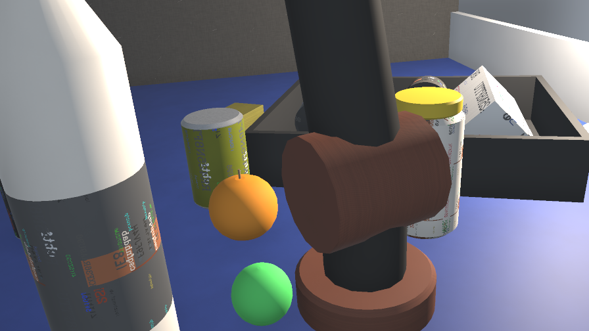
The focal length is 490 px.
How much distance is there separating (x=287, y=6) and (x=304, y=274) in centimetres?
21.2

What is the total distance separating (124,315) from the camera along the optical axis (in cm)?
33.2

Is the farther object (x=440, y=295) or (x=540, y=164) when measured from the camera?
(x=540, y=164)

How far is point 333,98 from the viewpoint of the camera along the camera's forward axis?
33.9 cm

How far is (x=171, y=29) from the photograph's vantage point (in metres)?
1.223

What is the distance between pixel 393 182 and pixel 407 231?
0.182 metres

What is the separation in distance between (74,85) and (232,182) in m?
0.250

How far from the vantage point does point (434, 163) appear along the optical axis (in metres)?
0.352

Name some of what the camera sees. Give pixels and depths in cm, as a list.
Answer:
- ball (261, 293): 37.8 cm
- can (213, 149): 56.3 cm

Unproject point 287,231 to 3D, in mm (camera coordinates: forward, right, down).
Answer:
(540, -8, 73)

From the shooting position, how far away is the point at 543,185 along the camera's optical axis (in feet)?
1.825

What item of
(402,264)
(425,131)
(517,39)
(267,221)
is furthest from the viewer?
(517,39)

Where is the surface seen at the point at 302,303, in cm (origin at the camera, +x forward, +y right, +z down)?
(39.7, 0.6, 11.2)

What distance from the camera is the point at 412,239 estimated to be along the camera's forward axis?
20.00 inches

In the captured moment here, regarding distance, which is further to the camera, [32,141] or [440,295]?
[440,295]

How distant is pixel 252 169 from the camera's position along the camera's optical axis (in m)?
0.646

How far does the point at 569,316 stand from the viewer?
1.275 ft

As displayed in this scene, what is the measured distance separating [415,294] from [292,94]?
49.5 cm
